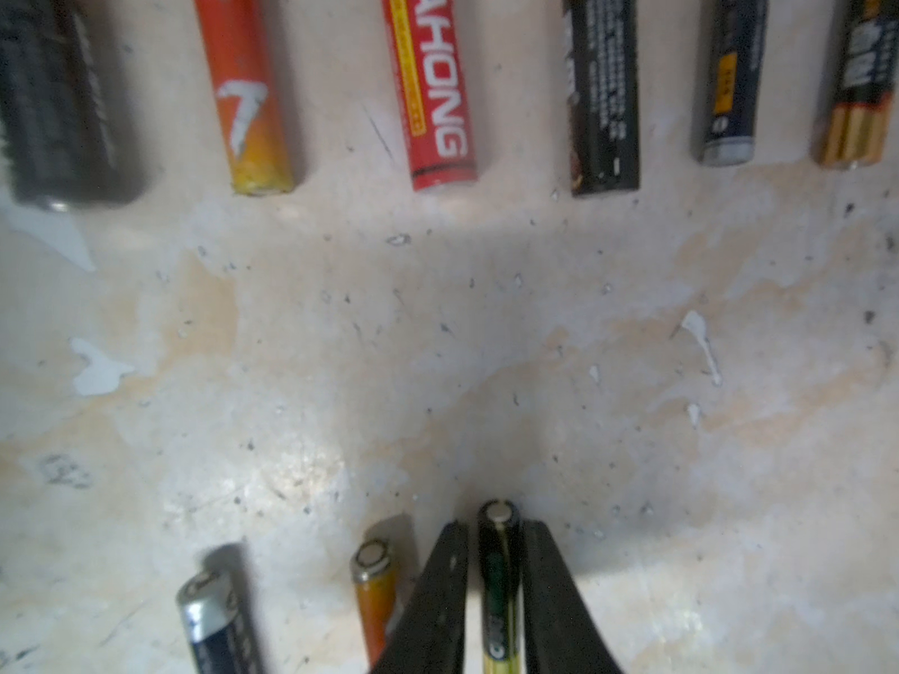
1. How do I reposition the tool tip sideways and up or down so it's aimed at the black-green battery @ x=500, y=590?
right by 0.1 cm, down by 0.3 cm
